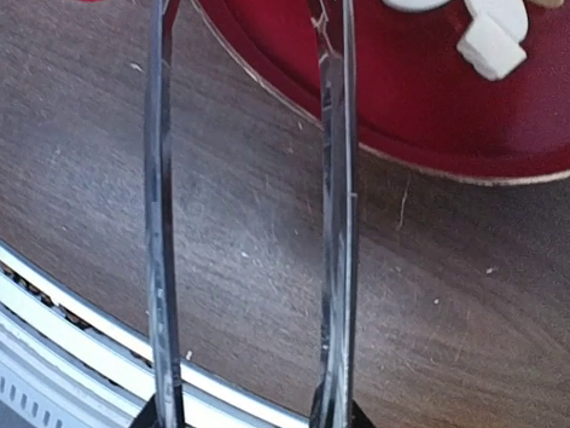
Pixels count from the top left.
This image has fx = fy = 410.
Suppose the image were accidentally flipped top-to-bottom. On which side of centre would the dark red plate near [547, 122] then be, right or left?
Right
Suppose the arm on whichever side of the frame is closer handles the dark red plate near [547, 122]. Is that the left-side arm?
No
